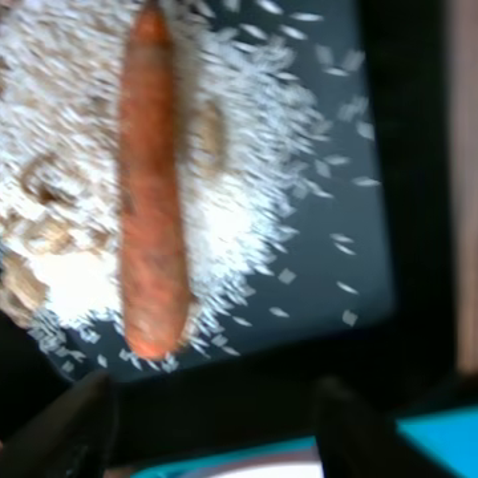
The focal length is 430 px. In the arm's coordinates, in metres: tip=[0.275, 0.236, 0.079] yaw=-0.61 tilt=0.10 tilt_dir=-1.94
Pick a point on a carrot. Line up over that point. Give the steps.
Carrot: pixel (154, 270)
Going straight down, the gripper lands at: (209, 217)
Offset right in the picture ≈ -0.019 m
Offset up in the picture ≈ -0.008 m
Picture right, in the arm's axes = (cos(yaw), sin(yaw)) = (cos(-0.61), sin(-0.61)) = (0.820, -0.573)
Picture up, in the arm's axes = (-sin(yaw), cos(yaw)) = (0.573, 0.820)
Move = offset right × picture right + offset up × picture up = -0.019 × (0.820, -0.573) + (-0.008) × (0.573, 0.820) = (-0.020, 0.004) m
Goal = tip + move = (0.275, 0.236) + (-0.020, 0.004) = (0.255, 0.240) m
Length of the move = √((-0.020)² + 0.004²) = 0.02040 m
Already lined up (within 0.02 m)? 0.02040 ≥ 0.02, so no
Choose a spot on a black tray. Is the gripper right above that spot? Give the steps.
Black tray: pixel (231, 402)
Going straight down, the gripper lands at: (209, 217)
Offset right in the picture ≈ 0.011 m
Offset up in the picture ≈ -0.087 m
Picture right, in the arm's axes = (cos(yaw), sin(yaw)) = (cos(-0.61), sin(-0.61)) = (0.820, -0.573)
Picture up, in the arm's axes = (-sin(yaw), cos(yaw)) = (0.573, 0.820)
Move = offset right × picture right + offset up × picture up = 0.011 × (0.820, -0.573) + (-0.087) × (0.573, 0.820) = (-0.041, -0.078) m
Goal = tip + move = (0.275, 0.236) + (-0.041, -0.078) = (0.234, 0.158) m
Length of the move = √((-0.041)² + (-0.078)²) = 0.088 m
Lined up (within 0.02 m)? 0.088 ≥ 0.02, so no
